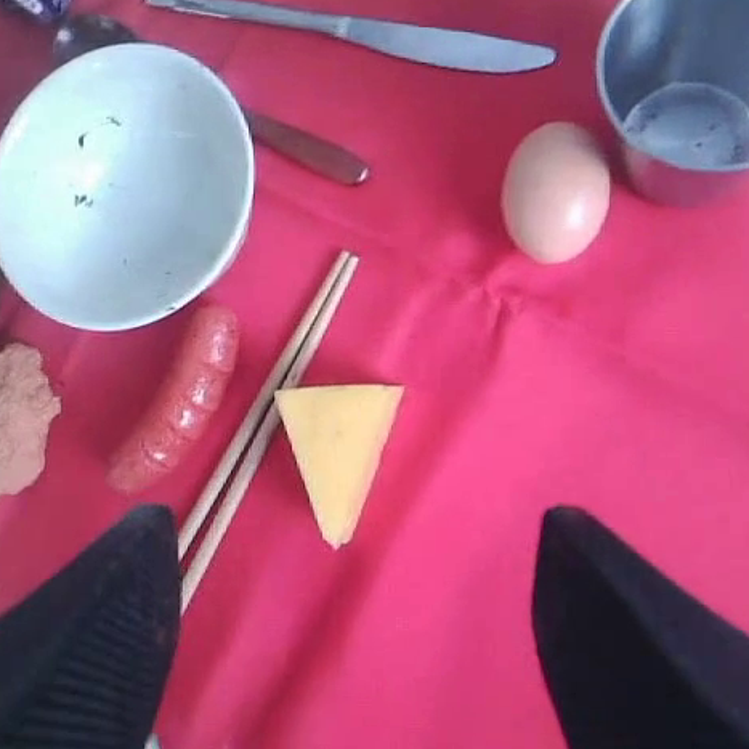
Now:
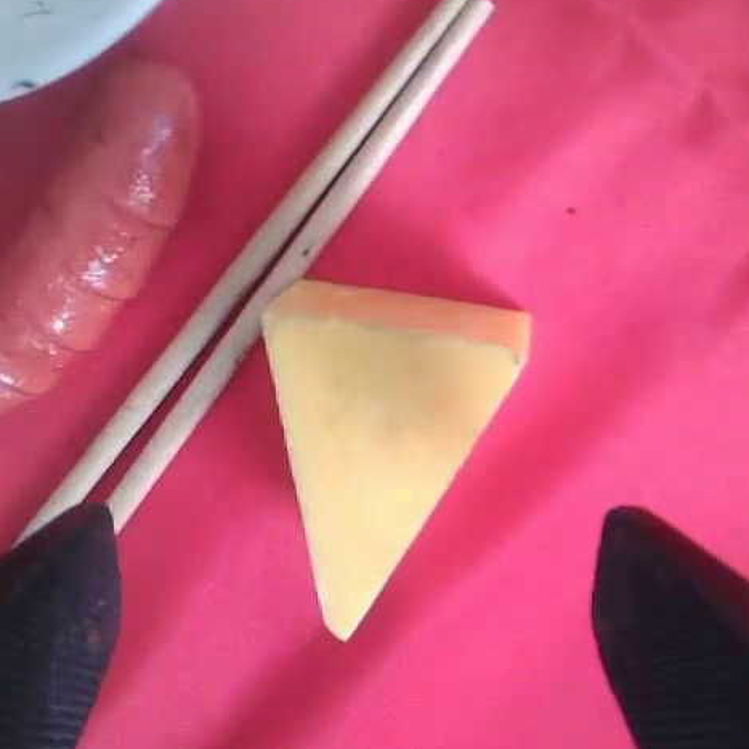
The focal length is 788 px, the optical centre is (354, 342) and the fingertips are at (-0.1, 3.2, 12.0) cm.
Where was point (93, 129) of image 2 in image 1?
[191, 333]
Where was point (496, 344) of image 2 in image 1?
[379, 383]
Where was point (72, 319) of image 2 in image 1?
[188, 422]
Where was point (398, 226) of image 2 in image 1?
[336, 358]
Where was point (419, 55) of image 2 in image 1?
[331, 282]
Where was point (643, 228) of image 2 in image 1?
[443, 338]
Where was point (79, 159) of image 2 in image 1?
[185, 346]
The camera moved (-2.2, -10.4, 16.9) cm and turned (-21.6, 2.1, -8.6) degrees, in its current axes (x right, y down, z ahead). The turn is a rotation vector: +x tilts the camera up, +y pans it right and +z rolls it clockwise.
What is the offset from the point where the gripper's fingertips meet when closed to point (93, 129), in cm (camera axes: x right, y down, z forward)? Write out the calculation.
Same point in image 1: (191, 333)
Lens distortion: small
With the camera's turn undone = (191, 333) rotated by (21.6, -2.1, 8.6) degrees = (172, -11)
Disparity in y = -11 - 129 = -140 px
Pixels from centre = -11 - 342 = -353 px
Depth = (focal length · move down - pixels from centre · move ahead) / disparity = (788 · (-10.4) - (-353) · 16.9) / (-140) = (-8195.2 - (-5965.7)) / (-140) = -2229.5 / (-140) = 15.9 cm
Right of the camera = (x - centre x) · depth / focal length = (93 - 354) · 15.9 / 788 = -5.3 cm
Down from the camera = (y - centre y) · depth / focal length = (129 - 342) · 15.9 / 788 = -4.3 cm
From the fingertips = (right, down, depth) - fingertips = (-5.3, -4.3, 15.9) - (-0.1, 3.2, 12.0) = (-5.2, -7.5, 3.9) cm
Is that point where the fingertips would close? no
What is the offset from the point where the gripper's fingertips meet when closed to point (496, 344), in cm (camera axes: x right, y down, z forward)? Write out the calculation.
Same point in image 1: (379, 383)
Lens distortion: small
With the camera's turn undone = (379, 383) rotated by (21.6, -2.1, 8.6) degrees = (367, 79)
Disparity in y = 79 - 344 = -265 px
Pixels from centre = 79 - 342 = -263 px
Depth = (focal length · move down - pixels from centre · move ahead) / disparity = (788 · (-10.4) - (-263) · 16.9) / (-265) = (-8195.2 - (-4444.7)) / (-265) = -3750.5 / (-265) = 14.2 cm
Right of the camera = (x - centre x) · depth / focal length = (496 - 354) · 14.2 / 788 = 2.6 cm
Down from the camera = (y - centre y) · depth / focal length = (344 - 342) · 14.2 / 788 = 0.0 cm
From the fingertips = (right, down, depth) - fingertips = (2.6, 0.0, 14.2) - (-0.1, 3.2, 12.0) = (2.7, -3.2, 2.2) cm
Is that point where the fingertips would close? no
